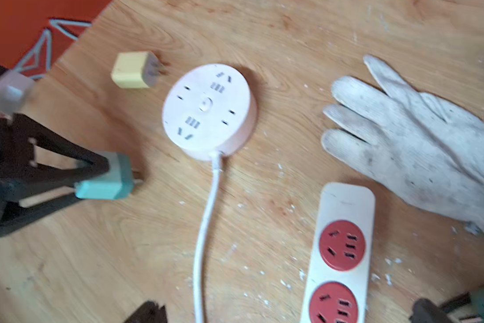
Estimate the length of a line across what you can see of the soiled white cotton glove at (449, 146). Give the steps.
True size ≈ 10.0 cm
Edges: (414, 206), (470, 112)
Size in the image = sqrt((470 - 414)^2 + (206 - 112)^2) = 109 px
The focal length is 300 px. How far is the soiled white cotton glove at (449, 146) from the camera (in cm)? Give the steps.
Distance from the camera = focal length * true size / size in the image = 300 * 10.0 / 109 = 27.5 cm
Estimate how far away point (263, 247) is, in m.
0.280
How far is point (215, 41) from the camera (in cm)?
40.0
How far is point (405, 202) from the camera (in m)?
0.271
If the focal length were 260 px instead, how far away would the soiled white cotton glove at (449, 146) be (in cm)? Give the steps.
Distance from the camera = focal length * true size / size in the image = 260 * 10.0 / 109 = 23.9 cm
